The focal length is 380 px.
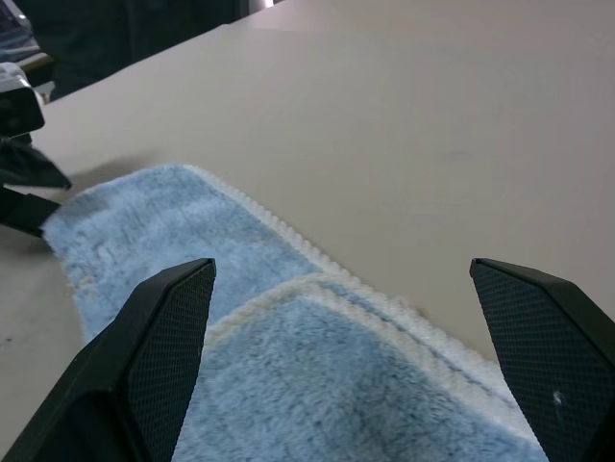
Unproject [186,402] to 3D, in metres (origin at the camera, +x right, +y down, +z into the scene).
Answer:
(-0.024, 0.036, 0.078)

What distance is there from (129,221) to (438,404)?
0.201 meters

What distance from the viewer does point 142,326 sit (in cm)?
6.4

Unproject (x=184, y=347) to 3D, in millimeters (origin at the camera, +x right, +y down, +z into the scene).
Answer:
(-25, 24, 78)

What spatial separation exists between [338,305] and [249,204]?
0.344 ft

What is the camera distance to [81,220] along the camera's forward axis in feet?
0.780

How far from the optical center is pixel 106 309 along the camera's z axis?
0.188 m

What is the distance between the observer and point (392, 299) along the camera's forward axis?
16.3 centimetres

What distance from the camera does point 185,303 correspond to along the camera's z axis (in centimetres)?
8.1

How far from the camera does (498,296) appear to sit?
8.9 cm

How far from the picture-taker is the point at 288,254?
196 millimetres

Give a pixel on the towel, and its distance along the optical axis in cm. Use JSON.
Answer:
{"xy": [318, 384], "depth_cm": 13.4}

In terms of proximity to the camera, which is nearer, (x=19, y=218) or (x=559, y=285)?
(x=559, y=285)

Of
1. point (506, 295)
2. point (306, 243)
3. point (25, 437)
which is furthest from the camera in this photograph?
point (306, 243)

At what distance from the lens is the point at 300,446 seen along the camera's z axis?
12.0 centimetres

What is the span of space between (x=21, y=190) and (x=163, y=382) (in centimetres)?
29.9

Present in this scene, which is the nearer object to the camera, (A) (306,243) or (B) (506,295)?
(B) (506,295)

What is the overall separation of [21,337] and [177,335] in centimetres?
17.7
